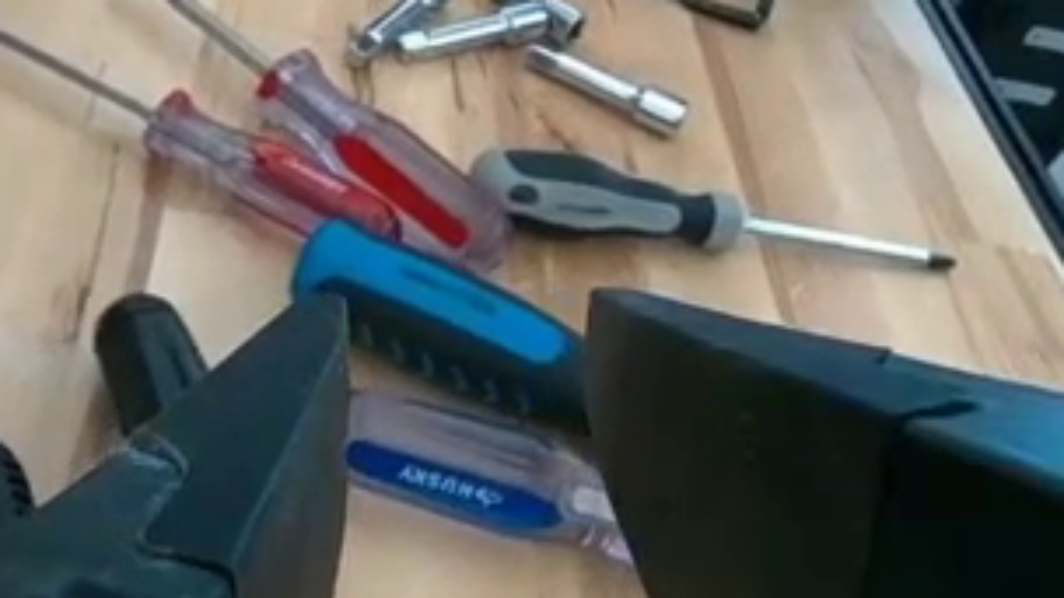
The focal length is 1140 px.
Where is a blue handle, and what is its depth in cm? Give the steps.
Location: (442, 319)
Opposite edges: (427, 374), (470, 279)
Apparent size = √((470 − 427)² + (374 − 279)²) = 104 px
Physical size ≈ 3.2 cm
Depth = focal length × physical size / apparent size = 1140 × 3.2 / 104 = 35.1 cm
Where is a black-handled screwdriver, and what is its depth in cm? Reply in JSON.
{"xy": [572, 197], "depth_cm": 40.4}
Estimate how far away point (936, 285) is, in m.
0.45
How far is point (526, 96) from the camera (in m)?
0.48
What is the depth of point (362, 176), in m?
0.40
